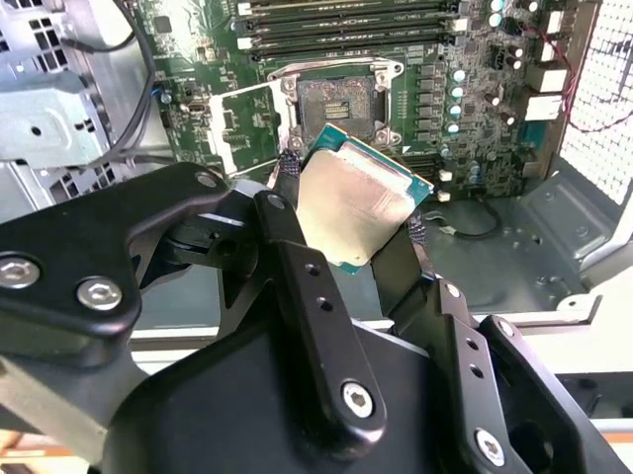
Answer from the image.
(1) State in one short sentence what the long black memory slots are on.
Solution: The long black memory slots are on the green circuit board.
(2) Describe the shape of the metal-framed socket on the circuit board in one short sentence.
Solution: The socket is roughly square.
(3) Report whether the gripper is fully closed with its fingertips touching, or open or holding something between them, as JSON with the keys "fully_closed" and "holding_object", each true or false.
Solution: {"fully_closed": false, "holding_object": true}
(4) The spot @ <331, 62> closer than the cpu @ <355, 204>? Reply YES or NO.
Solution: NO
